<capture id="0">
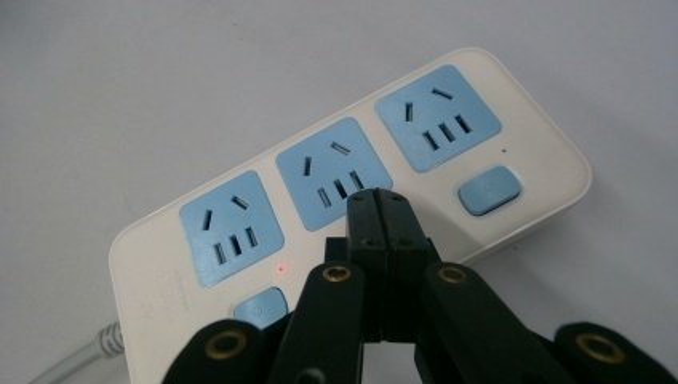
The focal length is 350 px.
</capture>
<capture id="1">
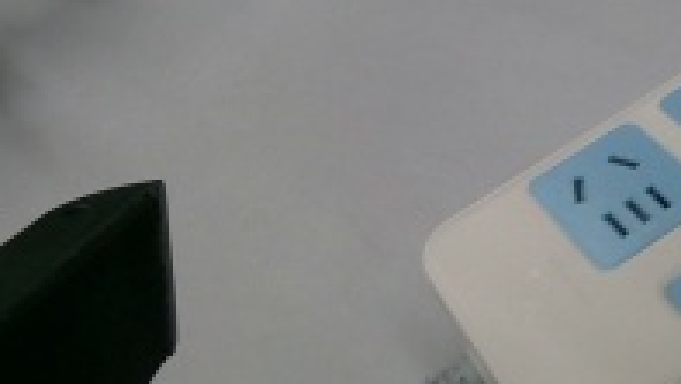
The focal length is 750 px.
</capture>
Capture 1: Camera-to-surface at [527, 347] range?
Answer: 16.4cm
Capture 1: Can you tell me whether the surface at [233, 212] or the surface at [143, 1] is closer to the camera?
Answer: the surface at [233, 212]
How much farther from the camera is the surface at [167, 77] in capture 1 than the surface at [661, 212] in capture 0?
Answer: 21.1cm
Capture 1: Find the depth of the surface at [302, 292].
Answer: 23.5cm
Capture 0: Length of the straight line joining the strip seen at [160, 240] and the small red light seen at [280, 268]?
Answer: 5.0cm
